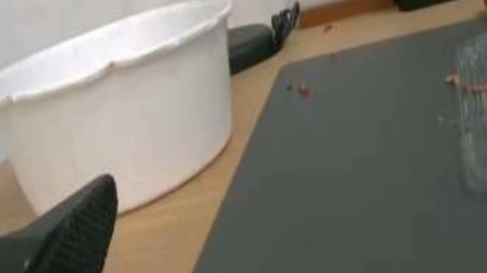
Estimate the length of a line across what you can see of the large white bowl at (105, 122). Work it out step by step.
Actual size ~ 18.2 cm
Endpoints: (9, 160), (228, 74)
Size in pixels = sqrt((228 - 9)**2 + (160 - 74)**2) = 235 px
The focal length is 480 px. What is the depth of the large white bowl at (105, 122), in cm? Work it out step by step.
Depth = focal length * actual size / size in pixels = 480 * 18.2 / 235 = 37.2 cm
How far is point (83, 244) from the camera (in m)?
0.10
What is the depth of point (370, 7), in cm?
76.9
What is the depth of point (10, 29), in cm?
95.5
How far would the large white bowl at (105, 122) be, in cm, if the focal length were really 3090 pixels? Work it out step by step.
Depth = focal length * actual size / size in pixels = 3090 * 18.2 / 235 = 239.3 cm
